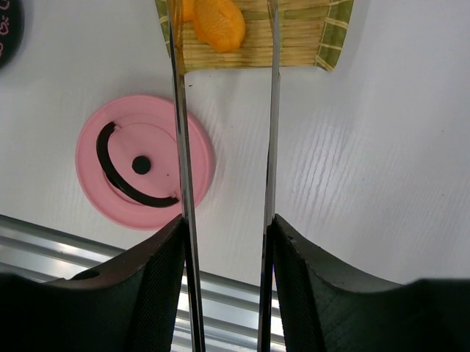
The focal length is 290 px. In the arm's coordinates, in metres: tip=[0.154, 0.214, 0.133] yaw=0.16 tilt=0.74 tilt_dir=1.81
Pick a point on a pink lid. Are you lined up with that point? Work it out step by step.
Pink lid: at (139, 148)
Spot straight below the gripper: (238, 181)
Gap right in the picture ≈ -0.086 m
Gap up in the picture ≈ 0.030 m
Picture right, in the arm's axes = (cos(yaw), sin(yaw)) = (cos(0.16), sin(0.16)) = (0.987, 0.159)
Picture up, in the arm's axes = (-sin(yaw), cos(yaw)) = (-0.159, 0.987)
Move = gap right × picture right + gap up × picture up = -0.086 × (0.987, 0.159) + 0.030 × (-0.159, 0.987) = (-0.090, 0.016) m
Goal = tip + move = (0.154, 0.214) + (-0.090, 0.016) = (0.064, 0.230) m
Length of the move = √((-0.090)² + 0.016²) = 0.091 m
Lined up (within 0.02 m)? 0.091 ≥ 0.02, so no
